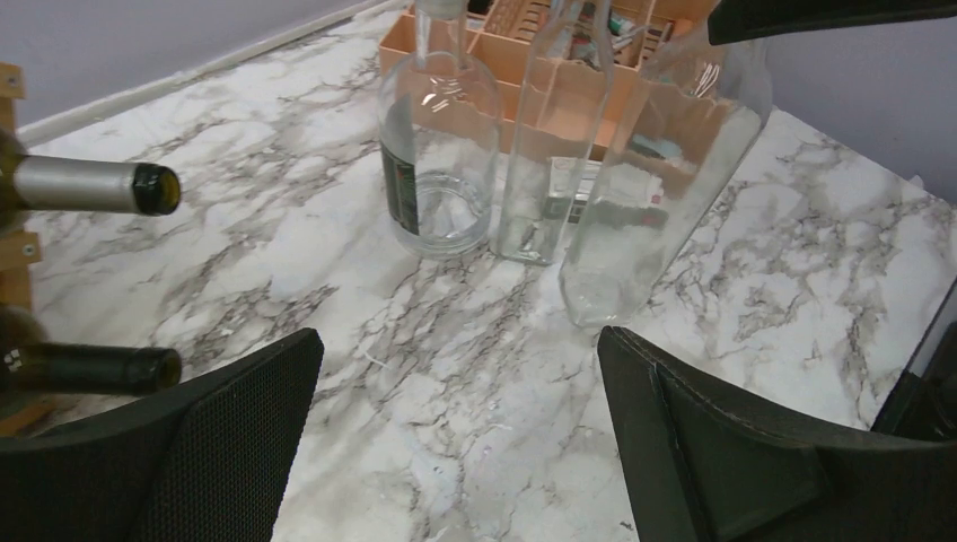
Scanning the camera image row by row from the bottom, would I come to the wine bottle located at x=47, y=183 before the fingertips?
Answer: No.
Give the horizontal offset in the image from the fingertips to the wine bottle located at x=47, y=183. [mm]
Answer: 219 mm left, more or less.
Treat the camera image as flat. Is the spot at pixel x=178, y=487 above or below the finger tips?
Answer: The spot at pixel x=178, y=487 appears below the finger tips in the camera image.
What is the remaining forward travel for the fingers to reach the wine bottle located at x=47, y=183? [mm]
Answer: 120 mm along the approach axis.
